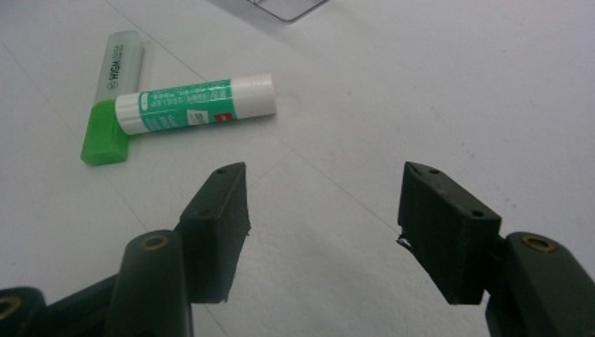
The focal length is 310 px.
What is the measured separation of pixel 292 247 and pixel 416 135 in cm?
10.5

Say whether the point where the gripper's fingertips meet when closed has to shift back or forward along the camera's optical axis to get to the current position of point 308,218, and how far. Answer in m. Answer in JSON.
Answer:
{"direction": "forward", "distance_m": 0.054}

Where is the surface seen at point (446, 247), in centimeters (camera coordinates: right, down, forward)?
(3.7, 2.0, 7.5)

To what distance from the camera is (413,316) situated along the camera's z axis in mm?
139

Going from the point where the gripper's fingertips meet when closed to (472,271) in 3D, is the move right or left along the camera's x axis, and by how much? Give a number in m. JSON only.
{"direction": "right", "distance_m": 0.032}

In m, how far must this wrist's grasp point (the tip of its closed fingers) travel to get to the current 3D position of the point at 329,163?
0.07

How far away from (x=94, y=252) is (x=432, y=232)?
6.59 inches

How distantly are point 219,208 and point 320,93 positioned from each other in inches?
6.16

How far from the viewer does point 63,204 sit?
0.18m

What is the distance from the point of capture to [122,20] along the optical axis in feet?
0.89

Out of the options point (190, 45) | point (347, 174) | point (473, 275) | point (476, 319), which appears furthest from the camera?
point (190, 45)

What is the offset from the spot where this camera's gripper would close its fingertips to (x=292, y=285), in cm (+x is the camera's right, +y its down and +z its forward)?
(-1.1, 5.1, 3.6)

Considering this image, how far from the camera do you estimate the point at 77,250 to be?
0.532 ft

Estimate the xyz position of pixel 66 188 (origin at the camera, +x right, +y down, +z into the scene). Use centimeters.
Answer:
(-13.9, 1.3, 18.3)

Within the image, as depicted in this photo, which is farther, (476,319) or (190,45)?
(190,45)

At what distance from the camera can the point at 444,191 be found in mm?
79

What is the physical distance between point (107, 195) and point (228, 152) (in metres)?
0.07

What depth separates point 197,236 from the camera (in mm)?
70

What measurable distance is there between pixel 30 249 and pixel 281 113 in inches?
6.38

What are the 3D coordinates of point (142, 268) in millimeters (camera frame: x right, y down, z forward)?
(-30, 19, 59)

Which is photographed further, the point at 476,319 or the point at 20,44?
the point at 20,44

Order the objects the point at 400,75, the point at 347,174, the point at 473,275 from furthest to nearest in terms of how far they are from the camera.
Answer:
the point at 400,75 > the point at 347,174 > the point at 473,275

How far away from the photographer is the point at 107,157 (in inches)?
7.23

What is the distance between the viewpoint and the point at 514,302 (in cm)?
6.1

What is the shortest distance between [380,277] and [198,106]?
14.0 cm

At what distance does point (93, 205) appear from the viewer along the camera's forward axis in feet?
0.58

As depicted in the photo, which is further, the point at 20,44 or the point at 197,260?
the point at 20,44
